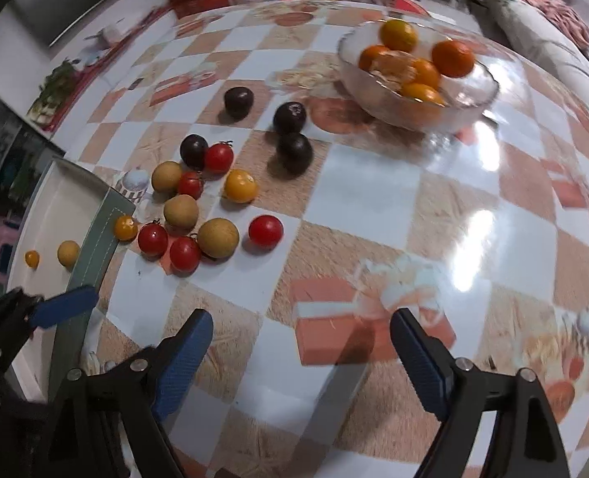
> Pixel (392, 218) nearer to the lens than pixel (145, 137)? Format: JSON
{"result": true}
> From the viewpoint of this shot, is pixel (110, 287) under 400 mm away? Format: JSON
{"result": true}
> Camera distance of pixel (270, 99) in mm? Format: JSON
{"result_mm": 202}
